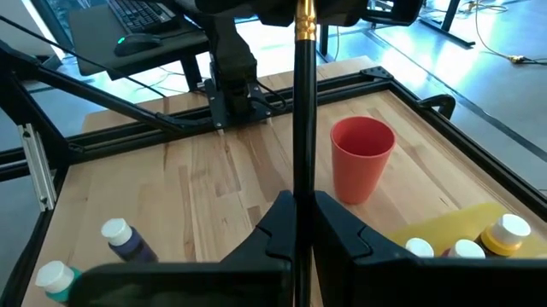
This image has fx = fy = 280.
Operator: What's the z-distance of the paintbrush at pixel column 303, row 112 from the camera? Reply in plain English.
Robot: Looking through the camera, the paintbrush at pixel column 303, row 112 is about 9.4cm away.
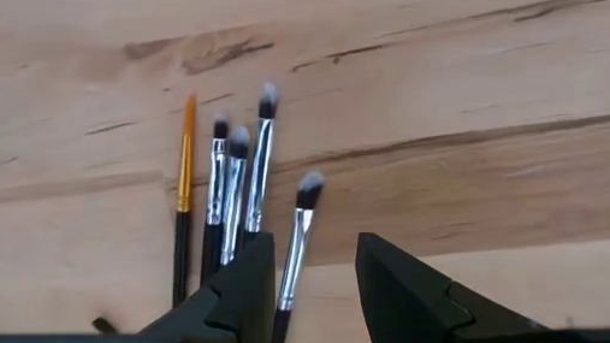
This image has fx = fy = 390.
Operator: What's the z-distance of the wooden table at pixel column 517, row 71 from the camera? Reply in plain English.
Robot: Looking through the camera, the wooden table at pixel column 517, row 71 is about 12.6cm away.
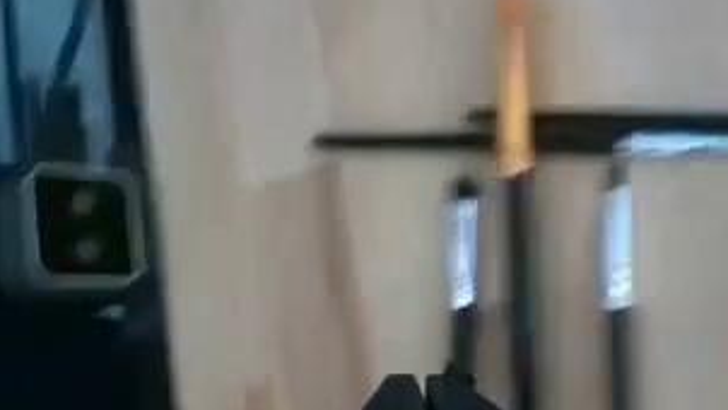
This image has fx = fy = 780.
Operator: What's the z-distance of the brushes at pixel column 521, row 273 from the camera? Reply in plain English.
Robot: Looking through the camera, the brushes at pixel column 521, row 273 is about 21.1cm away.
